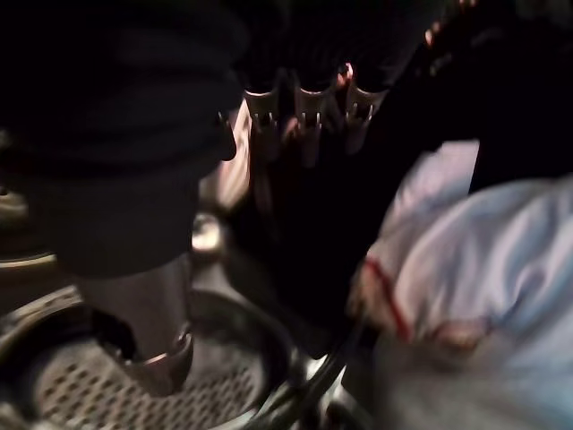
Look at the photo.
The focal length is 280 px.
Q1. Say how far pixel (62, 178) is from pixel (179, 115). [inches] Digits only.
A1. 0.9

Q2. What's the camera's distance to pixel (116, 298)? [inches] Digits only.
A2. 2.6

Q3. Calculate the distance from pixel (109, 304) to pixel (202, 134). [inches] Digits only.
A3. 1.8

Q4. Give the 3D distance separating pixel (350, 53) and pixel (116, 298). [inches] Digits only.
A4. 3.2

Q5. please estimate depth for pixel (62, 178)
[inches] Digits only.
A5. 1.9

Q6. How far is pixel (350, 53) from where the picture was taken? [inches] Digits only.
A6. 2.7

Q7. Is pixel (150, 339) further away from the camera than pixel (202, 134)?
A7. yes

